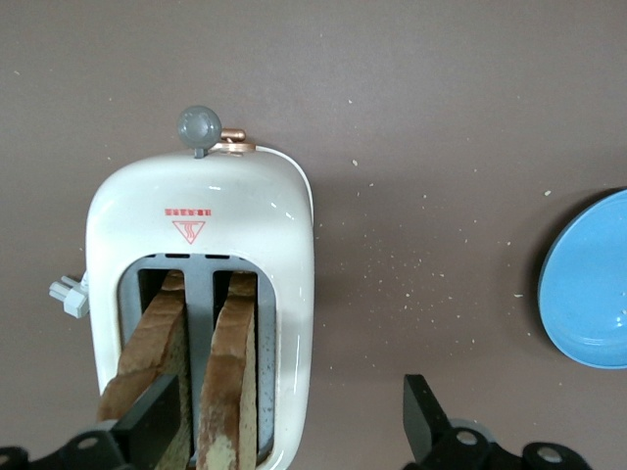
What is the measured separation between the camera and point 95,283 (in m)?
0.211

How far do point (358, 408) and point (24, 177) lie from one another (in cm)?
41.4

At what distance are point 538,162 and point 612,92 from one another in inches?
3.52

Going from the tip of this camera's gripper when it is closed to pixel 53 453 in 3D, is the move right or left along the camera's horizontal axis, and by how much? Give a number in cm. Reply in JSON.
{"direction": "left", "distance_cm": 6.4}

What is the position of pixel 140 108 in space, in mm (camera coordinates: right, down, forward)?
(-158, -118, 338)

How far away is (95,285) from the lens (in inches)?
8.31

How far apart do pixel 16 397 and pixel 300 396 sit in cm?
36.2

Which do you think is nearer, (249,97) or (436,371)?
(249,97)

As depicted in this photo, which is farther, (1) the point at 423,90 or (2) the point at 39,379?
(2) the point at 39,379

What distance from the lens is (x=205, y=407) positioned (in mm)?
159

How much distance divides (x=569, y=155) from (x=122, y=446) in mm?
424

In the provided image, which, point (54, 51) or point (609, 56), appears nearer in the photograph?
point (54, 51)

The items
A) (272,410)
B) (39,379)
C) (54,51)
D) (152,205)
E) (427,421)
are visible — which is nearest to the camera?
(427,421)

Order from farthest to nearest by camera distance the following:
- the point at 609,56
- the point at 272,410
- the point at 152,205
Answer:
the point at 609,56, the point at 272,410, the point at 152,205

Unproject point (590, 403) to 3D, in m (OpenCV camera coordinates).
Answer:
(0.324, 0.196, 0.446)

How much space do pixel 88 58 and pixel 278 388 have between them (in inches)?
12.49

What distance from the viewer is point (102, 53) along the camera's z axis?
12.80 inches

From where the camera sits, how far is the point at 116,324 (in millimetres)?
217

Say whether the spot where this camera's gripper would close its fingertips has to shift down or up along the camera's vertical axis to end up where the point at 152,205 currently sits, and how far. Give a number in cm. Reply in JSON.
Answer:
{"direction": "up", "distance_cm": 8.0}

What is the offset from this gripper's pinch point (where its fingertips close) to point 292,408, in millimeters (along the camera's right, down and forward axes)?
(-5, 45, 74)

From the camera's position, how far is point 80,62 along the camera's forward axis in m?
0.326

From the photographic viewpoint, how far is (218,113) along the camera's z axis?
34.3 cm

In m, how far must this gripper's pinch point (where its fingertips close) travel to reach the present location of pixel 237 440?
0.032

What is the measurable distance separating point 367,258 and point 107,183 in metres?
0.252

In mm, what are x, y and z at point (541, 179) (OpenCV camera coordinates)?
(222, -59, 373)

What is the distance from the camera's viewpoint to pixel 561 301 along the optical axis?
0.400 metres

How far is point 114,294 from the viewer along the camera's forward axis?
0.212 metres
